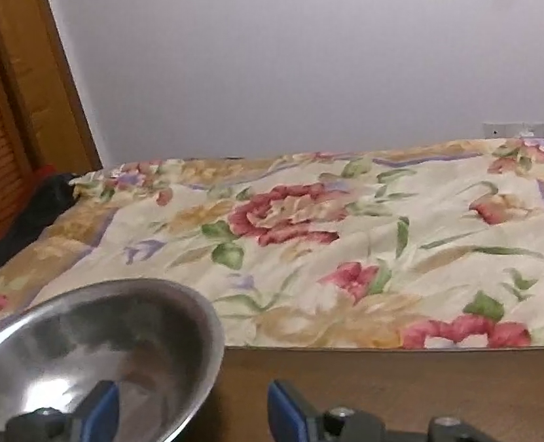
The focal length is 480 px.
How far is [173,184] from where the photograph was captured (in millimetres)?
1199

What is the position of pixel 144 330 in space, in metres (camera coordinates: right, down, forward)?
(-0.053, 0.045, 0.192)

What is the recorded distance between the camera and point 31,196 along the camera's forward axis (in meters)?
1.110

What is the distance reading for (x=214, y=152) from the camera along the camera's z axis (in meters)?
2.001

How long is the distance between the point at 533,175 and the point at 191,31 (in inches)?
54.28

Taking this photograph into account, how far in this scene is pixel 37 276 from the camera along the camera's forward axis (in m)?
0.861

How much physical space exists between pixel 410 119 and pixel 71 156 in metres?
1.377

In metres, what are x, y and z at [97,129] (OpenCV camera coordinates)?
(-0.786, -0.433, 2.098)

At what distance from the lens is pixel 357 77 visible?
5.645 ft

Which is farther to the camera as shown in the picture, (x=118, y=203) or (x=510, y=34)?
(x=510, y=34)

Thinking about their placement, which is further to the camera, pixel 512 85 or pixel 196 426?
pixel 512 85

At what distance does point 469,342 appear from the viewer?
549mm

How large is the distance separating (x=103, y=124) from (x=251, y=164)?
3.663 ft

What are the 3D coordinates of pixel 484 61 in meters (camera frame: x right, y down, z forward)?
(0.775, -0.585, 1.564)

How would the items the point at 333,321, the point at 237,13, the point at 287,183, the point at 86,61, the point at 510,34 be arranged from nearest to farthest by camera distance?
the point at 333,321 → the point at 287,183 → the point at 510,34 → the point at 237,13 → the point at 86,61

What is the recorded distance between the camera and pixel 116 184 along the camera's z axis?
1.205 meters

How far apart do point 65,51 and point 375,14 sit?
133.1 centimetres

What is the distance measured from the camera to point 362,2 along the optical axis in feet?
5.216

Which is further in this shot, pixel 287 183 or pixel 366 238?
pixel 287 183

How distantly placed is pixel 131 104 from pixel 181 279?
4.622 ft

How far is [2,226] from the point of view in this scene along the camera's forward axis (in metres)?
1.072

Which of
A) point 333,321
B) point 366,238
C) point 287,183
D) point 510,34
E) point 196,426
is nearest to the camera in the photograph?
point 196,426

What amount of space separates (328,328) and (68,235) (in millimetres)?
649
